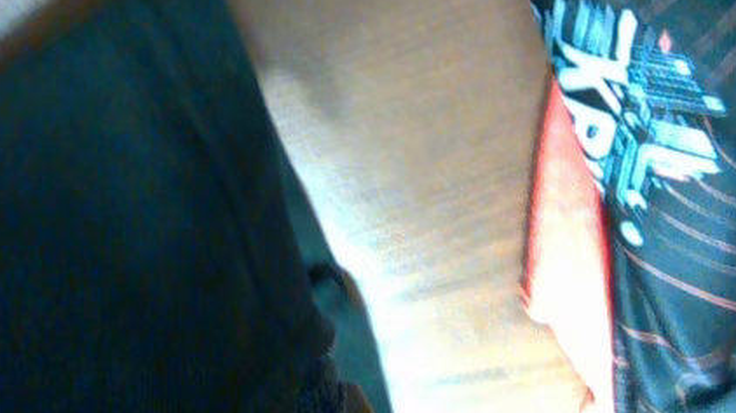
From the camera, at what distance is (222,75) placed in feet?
0.50

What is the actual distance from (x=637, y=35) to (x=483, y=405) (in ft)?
0.60

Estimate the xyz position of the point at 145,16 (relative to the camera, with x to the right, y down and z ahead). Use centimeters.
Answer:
(-5.5, -4.7, 13.7)

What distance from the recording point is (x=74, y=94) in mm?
140

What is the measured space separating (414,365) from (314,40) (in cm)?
14.7

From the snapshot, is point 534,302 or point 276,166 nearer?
point 276,166

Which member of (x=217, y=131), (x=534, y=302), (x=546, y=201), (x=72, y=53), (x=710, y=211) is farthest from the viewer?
(x=534, y=302)

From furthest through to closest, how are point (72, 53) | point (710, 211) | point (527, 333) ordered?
1. point (527, 333)
2. point (710, 211)
3. point (72, 53)

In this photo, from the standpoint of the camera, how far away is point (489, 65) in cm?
17.8

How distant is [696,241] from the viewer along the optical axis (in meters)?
0.19

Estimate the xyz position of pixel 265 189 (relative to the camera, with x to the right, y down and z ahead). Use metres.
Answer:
(-0.031, -0.005, 0.172)

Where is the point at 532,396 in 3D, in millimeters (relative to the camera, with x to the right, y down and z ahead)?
(80, 94, 284)

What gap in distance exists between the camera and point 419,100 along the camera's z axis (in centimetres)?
17.7

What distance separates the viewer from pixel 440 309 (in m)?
0.23

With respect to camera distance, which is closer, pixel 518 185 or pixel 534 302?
pixel 518 185

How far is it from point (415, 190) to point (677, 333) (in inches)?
4.40

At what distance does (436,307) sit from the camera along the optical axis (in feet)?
0.75

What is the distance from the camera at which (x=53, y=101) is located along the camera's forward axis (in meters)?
0.14

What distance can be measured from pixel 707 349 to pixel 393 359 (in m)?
0.12

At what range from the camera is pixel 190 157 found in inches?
6.26

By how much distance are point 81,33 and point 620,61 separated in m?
0.14

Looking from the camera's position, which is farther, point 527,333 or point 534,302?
point 527,333

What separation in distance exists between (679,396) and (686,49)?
14.6cm
